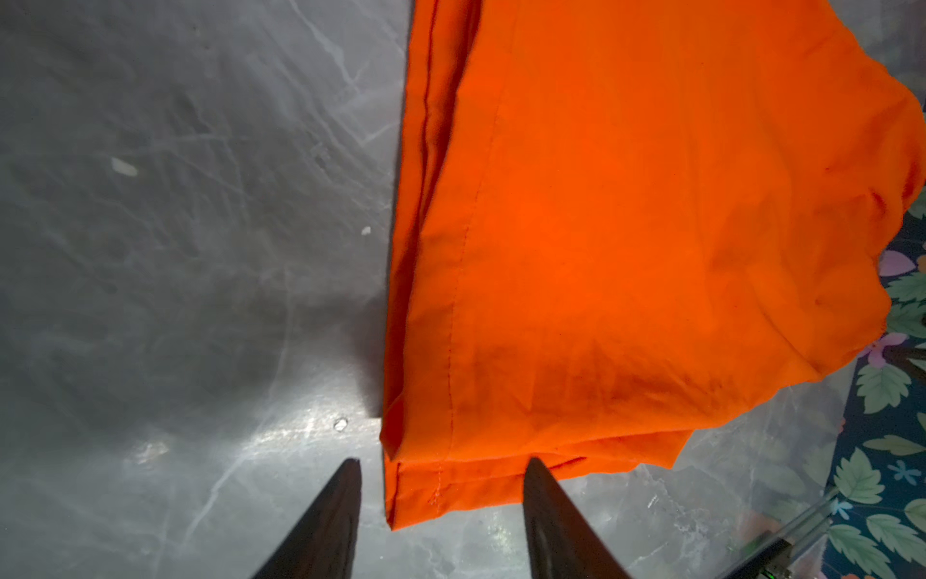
Operator: How far is the fingertip position from the bright orange cloth shorts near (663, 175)? Report lengths in m.
Robot: 0.177 m
